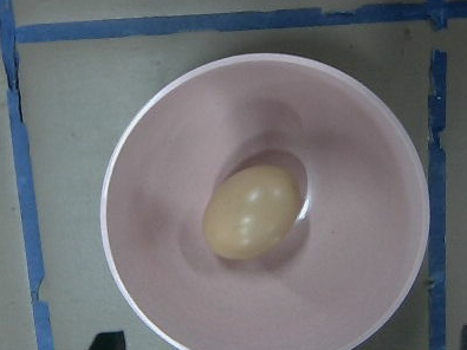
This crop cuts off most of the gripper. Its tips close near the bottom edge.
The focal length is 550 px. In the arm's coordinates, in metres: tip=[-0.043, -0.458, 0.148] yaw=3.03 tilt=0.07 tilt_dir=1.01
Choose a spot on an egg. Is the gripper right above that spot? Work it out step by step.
Egg: at (252, 209)
Going straight down, the gripper lands at: (278, 219)
Error right in the image ~ -0.013 m
Error up in the image ~ 0.006 m
Image right, in the arm's axes = (cos(yaw), sin(yaw)) = (cos(3.03), sin(3.03)) = (-0.994, 0.111)
Image up, in the arm's axes = (-sin(yaw), cos(yaw)) = (-0.111, -0.994)
Move = error right * image right + error up * image up = -0.013 * (-0.994, 0.111) + 0.006 * (-0.111, -0.994) = (0.012, -0.007) m
Target = tip + move = (-0.043, -0.458) + (0.012, -0.007) = (-0.031, -0.465) m
Length of the move = sqrt(0.012**2 + (-0.007)**2) = 0.014 m
Lined up (within 0.02 m)? 0.014 < 0.02, so yes
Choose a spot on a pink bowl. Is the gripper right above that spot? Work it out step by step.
Pink bowl: at (297, 305)
Going straight down, the gripper lands at: (278, 219)
Error right in the image ~ 0.011 m
Error up in the image ~ -0.051 m
Image right, in the arm's axes = (cos(yaw), sin(yaw)) = (cos(3.03), sin(3.03)) = (-0.994, 0.111)
Image up, in the arm's axes = (-sin(yaw), cos(yaw)) = (-0.111, -0.994)
Move = error right * image right + error up * image up = 0.011 * (-0.994, 0.111) + (-0.051) * (-0.111, -0.994) = (-0.005, 0.052) m
Target = tip + move = (-0.043, -0.458) + (-0.005, 0.052) = (-0.048, -0.406) m
Length of the move = sqrt((-0.005)**2 + 0.052**2) = 0.052 m
Lined up (within 0.02 m)? 0.052 >= 0.02, so no
